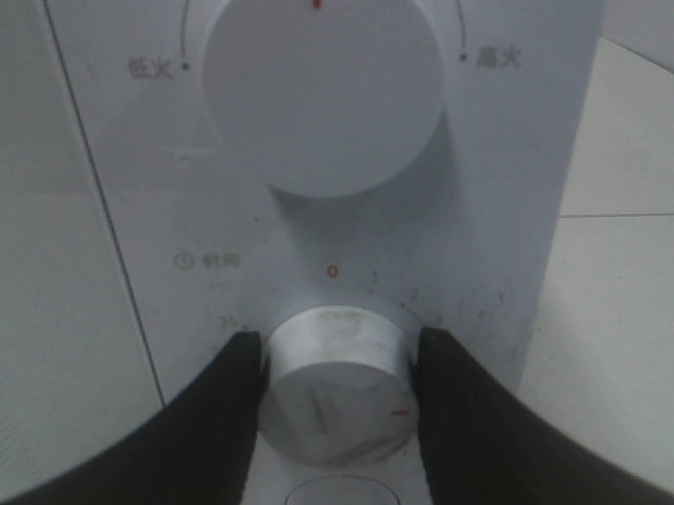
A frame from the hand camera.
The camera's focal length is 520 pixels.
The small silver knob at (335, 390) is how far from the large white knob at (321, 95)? Straight line: 62 mm.
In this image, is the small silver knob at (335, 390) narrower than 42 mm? yes
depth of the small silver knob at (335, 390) About 110 mm.
